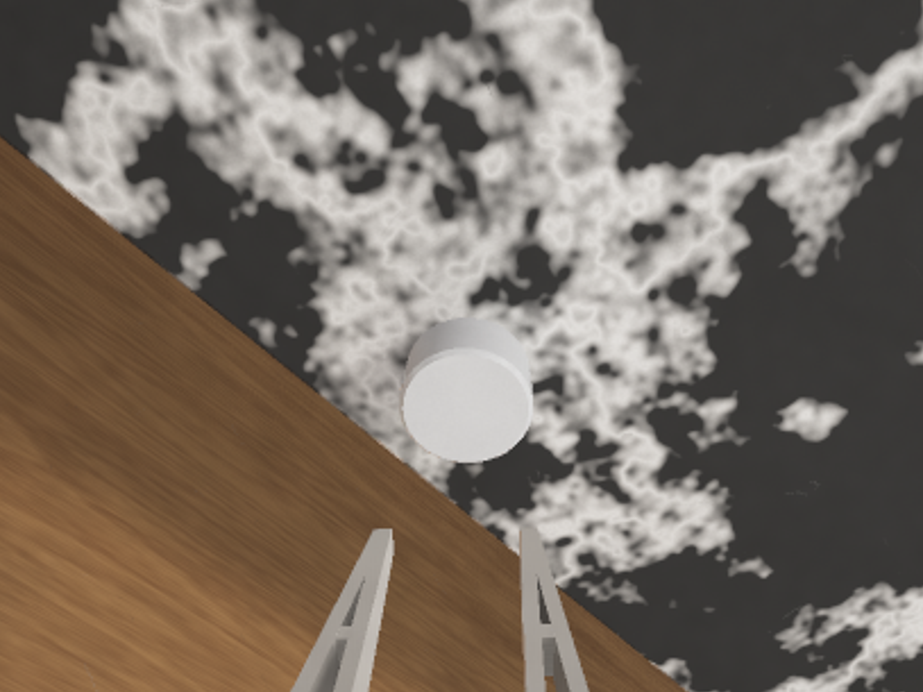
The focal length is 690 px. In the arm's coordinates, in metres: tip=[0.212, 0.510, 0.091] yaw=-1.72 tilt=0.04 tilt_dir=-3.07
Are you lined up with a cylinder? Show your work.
Cylinder: at (466, 391)
Where the gripper would land: (462, 445)
Gap right in the picture ~ 0.002 m
Gap up in the picture ~ 0.015 m
Picture right, in the arm's axes = (cos(yaw), sin(yaw)) = (cos(-1.72), sin(-1.72)) = (-0.149, -0.989)
Picture up, in the arm's axes = (-sin(yaw), cos(yaw)) = (0.989, -0.149)
Move = gap right * picture right + gap up * picture up = 0.002 * (-0.149, -0.989) + 0.015 * (0.989, -0.149) = (0.015, -0.004) m
Target = tip + move = (0.212, 0.510) + (0.015, -0.004) = (0.227, 0.506) m
Length of the move = sqrt(0.015**2 + (-0.004)**2) = 0.016 m
Lined up (within 0.02 m)? 0.016 < 0.02, so yes
